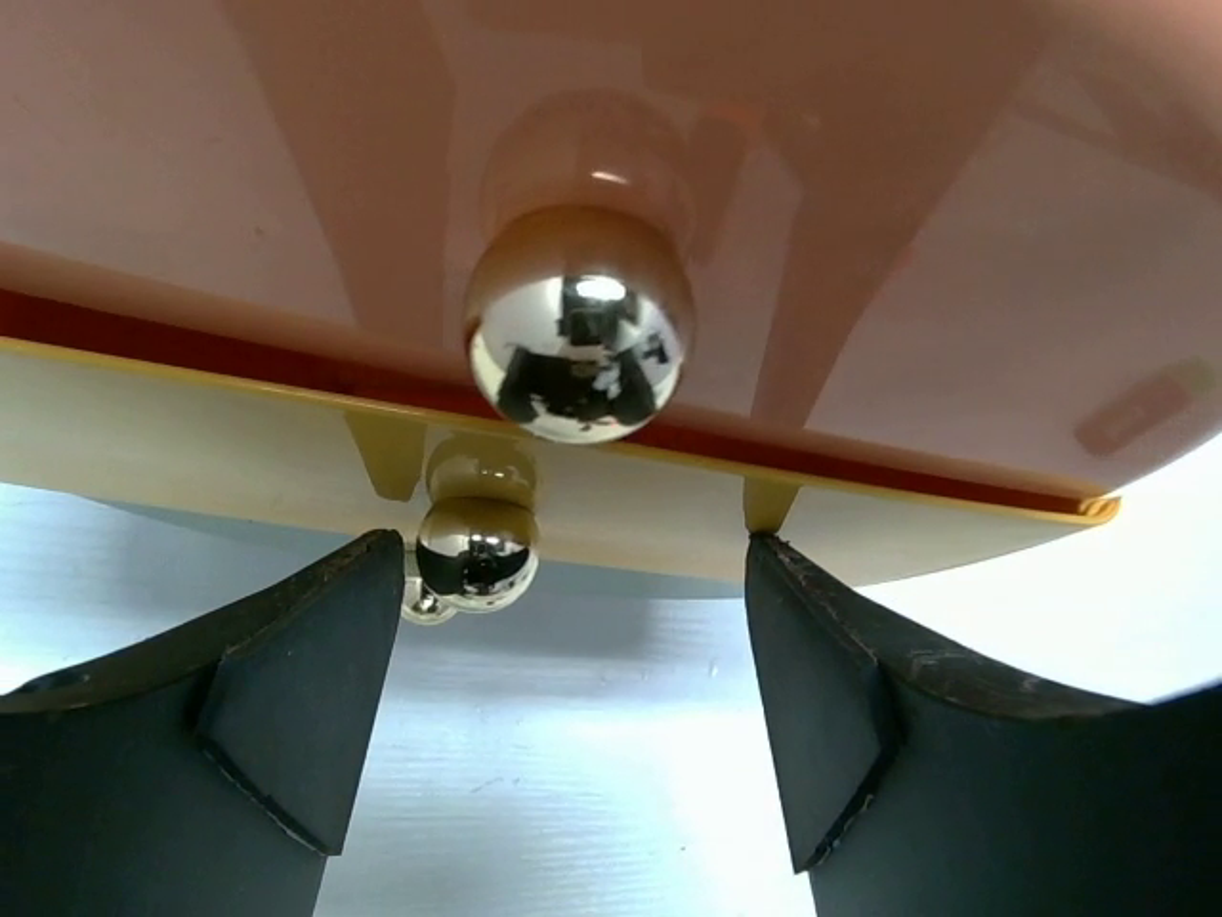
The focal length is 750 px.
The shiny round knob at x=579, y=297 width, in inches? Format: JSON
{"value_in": 0.9}
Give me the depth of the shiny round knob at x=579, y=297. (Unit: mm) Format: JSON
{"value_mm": 71}
